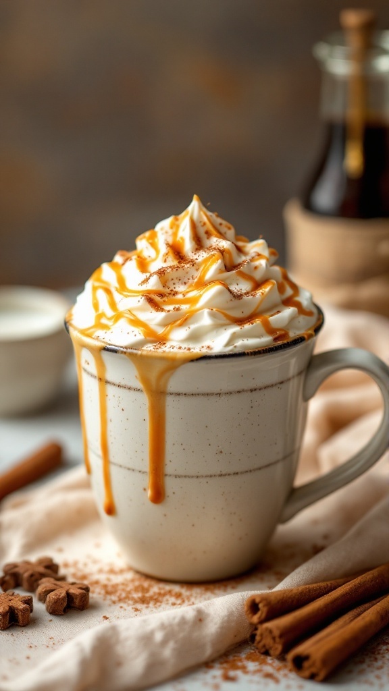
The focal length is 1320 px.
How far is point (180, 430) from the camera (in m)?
0.459
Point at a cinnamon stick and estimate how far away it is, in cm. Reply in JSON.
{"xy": [288, 600], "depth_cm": 45.0}
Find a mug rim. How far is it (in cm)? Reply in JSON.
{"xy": [213, 354], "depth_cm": 44.3}
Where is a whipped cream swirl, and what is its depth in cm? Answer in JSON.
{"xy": [194, 291], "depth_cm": 46.1}
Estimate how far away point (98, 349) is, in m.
0.455
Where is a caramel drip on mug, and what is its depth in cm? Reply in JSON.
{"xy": [102, 409], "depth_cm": 47.1}
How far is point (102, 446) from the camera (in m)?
0.478
